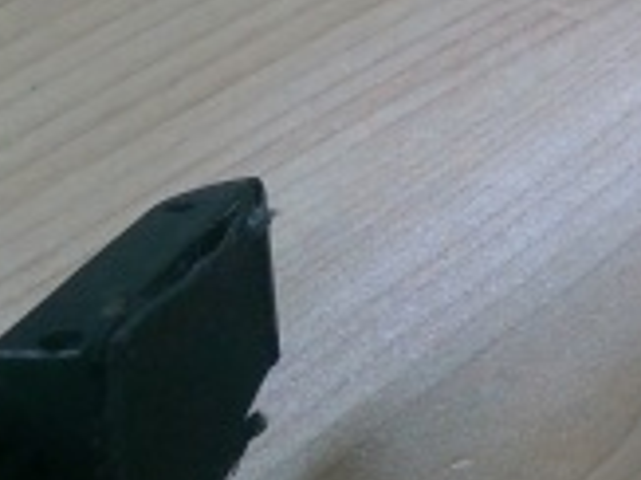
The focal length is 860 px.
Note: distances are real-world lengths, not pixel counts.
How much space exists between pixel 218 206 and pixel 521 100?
0.231ft

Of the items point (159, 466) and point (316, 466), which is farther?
point (316, 466)

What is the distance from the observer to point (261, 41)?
15.8 centimetres

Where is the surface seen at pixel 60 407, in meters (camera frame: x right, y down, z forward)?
(-0.019, 0.013, 0.072)

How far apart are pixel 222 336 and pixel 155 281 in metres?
0.01

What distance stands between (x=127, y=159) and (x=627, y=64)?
86 mm

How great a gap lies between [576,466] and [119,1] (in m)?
0.12

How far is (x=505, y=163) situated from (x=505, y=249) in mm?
16

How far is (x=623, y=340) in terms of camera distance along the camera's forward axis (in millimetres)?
119

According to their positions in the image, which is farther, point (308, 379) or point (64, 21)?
point (64, 21)

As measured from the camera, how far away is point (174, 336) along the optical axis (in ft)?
0.26

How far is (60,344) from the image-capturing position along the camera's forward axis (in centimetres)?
7.3

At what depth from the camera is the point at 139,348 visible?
7.5 centimetres

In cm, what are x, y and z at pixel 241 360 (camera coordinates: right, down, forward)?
(-0.7, 1.2, 9.3)

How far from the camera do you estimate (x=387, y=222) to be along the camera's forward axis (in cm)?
13.5

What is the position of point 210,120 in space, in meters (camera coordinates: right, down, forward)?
(-0.018, -0.020, 0.150)

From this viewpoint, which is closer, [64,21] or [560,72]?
[560,72]

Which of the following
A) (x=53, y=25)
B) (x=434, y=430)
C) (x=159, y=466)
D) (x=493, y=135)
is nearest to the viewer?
(x=159, y=466)

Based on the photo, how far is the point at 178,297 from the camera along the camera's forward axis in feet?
0.26

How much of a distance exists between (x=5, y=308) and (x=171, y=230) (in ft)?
0.19

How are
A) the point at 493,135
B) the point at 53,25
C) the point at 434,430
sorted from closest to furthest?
the point at 434,430 → the point at 493,135 → the point at 53,25

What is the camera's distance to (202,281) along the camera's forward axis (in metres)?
0.08

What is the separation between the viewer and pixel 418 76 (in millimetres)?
149
